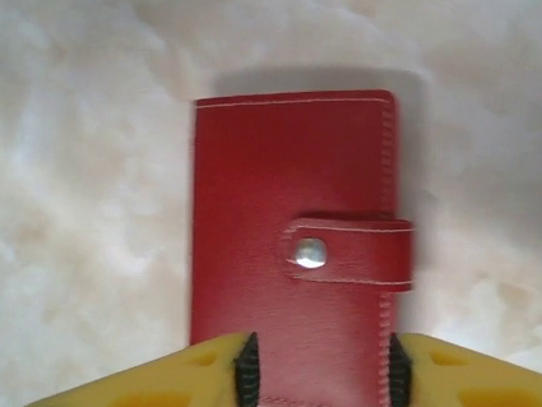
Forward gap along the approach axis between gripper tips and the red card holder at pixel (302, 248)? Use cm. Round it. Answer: 6 cm
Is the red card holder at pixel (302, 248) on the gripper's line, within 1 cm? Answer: nope
